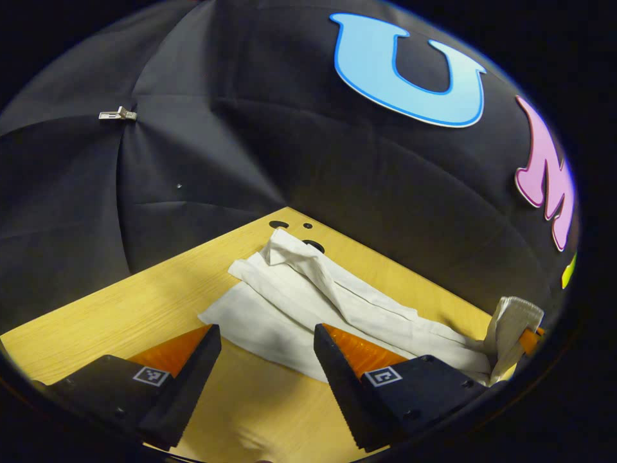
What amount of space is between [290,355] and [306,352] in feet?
0.066

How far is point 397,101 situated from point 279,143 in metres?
0.265

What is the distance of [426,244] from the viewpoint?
39.7cm

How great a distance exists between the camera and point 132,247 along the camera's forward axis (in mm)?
415

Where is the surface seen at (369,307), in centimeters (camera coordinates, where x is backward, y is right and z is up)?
(-28.6, 9.7, -12.9)

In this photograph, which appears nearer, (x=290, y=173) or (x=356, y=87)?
(x=356, y=87)

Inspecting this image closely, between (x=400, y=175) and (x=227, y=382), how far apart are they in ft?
1.411

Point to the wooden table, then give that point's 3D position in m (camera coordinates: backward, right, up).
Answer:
(128, 308), at (-0.156, -0.207, -0.107)

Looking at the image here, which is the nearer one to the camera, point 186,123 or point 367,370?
point 367,370

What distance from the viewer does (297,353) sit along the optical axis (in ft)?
0.640

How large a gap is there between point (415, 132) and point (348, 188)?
0.192m

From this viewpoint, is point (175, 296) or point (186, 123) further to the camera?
point (186, 123)

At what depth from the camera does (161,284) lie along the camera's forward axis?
21.0cm

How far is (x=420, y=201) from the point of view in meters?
0.355

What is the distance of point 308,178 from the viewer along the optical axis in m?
0.440

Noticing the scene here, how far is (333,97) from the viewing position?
301 millimetres

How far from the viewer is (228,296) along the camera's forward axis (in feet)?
0.780

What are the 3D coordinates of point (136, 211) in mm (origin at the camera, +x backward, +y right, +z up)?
(-391, -437, 62)
